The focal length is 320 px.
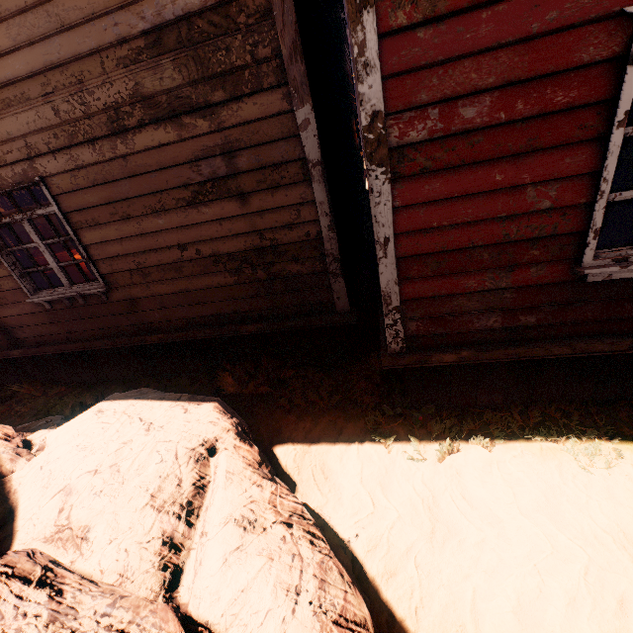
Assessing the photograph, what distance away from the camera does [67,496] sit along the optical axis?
262 centimetres

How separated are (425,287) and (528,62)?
5.32 ft

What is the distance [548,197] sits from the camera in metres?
2.34

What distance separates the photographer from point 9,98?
3365mm

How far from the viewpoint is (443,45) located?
197 centimetres

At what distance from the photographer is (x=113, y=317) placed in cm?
485

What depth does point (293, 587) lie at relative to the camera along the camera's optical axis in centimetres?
196

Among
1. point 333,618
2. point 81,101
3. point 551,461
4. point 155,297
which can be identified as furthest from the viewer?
point 155,297

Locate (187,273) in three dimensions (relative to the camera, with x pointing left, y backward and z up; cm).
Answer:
(172, -421, 57)

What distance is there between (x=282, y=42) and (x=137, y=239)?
2764 mm

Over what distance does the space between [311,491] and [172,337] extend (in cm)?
296

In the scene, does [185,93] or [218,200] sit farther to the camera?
[218,200]

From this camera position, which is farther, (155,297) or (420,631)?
(155,297)

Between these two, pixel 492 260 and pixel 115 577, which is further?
pixel 492 260

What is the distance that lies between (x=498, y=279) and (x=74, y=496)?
3973mm

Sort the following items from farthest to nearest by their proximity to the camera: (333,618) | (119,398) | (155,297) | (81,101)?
(155,297)
(119,398)
(81,101)
(333,618)

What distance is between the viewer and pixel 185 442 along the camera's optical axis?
10.0 feet

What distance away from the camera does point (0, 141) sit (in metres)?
3.62

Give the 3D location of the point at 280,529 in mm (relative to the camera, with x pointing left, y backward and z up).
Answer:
(272, -2383, -1605)

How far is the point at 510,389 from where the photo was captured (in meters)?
3.49

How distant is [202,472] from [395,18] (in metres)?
3.70

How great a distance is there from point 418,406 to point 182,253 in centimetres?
350

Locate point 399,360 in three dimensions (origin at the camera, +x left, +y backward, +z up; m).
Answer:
(-0.84, -3.22, -0.45)
